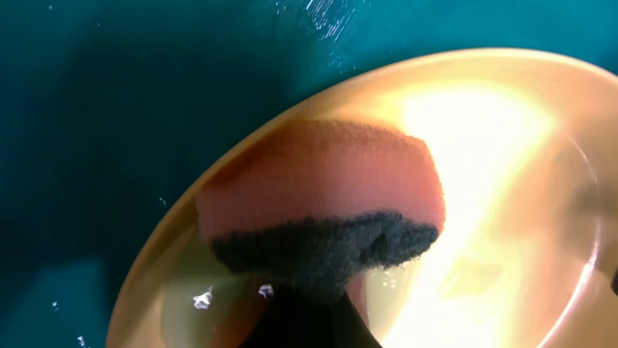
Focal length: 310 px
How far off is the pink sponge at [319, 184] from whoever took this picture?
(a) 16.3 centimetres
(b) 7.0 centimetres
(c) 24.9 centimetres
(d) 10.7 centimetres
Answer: b
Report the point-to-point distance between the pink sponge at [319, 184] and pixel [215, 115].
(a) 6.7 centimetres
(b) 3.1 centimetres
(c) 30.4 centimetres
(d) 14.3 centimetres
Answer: b
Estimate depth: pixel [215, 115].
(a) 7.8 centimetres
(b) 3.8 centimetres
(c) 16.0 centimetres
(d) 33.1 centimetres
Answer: a
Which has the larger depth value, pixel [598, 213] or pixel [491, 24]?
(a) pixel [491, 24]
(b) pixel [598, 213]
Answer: b
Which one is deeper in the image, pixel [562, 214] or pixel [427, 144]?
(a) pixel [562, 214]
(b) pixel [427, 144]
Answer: a
